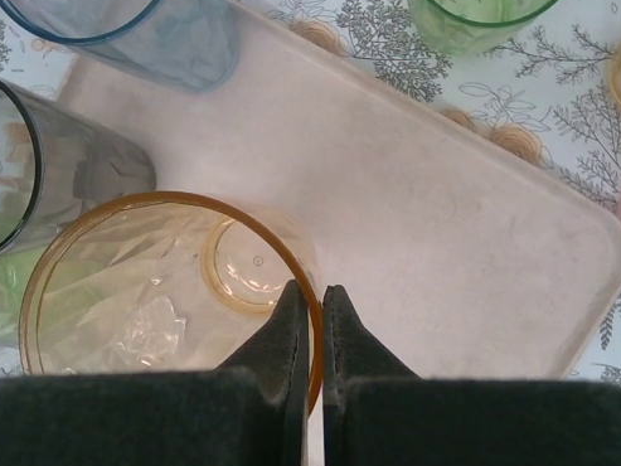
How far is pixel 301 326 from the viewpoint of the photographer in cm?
10.8

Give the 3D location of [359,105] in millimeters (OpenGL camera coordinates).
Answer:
(32, 83, -322)

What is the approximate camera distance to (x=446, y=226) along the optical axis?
0.320 metres

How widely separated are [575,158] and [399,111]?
0.116 meters

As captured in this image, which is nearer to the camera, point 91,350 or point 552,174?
point 91,350

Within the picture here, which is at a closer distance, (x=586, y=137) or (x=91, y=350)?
(x=91, y=350)

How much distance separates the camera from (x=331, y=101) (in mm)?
324

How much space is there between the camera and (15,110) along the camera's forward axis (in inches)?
8.60

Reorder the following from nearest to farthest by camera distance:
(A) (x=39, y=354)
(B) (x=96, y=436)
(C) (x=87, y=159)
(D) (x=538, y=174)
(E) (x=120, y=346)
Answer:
(B) (x=96, y=436) → (A) (x=39, y=354) → (E) (x=120, y=346) → (C) (x=87, y=159) → (D) (x=538, y=174)

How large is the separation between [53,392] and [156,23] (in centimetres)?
19.9

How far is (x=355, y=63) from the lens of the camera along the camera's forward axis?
1.062ft

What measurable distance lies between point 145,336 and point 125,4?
0.252m

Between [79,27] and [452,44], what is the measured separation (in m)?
0.202

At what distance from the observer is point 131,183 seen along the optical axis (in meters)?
0.293

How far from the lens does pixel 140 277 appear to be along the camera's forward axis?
179 millimetres

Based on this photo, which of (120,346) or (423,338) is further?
(423,338)

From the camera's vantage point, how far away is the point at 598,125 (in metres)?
0.308

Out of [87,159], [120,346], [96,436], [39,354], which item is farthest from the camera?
[87,159]

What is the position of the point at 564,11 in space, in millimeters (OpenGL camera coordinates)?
(162, 141, -306)

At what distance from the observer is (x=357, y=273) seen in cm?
32.8

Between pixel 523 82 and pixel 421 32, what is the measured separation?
75 millimetres

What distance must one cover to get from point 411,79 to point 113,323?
0.240 metres

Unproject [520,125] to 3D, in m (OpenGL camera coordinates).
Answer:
(0.136, 0.070, -0.314)
